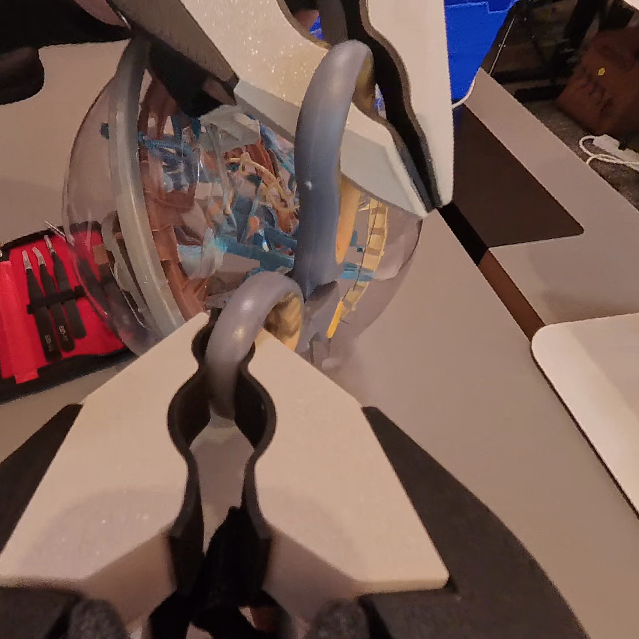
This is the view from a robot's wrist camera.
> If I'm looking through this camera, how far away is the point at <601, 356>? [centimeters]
approximately 39.4 cm
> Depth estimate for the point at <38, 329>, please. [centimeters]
approximately 32.7 cm
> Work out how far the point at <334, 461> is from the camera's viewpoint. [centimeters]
approximately 8.2 cm
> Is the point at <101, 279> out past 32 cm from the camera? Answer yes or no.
no
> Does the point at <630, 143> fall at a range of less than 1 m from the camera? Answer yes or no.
no
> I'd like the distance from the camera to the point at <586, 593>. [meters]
approximately 0.281 m
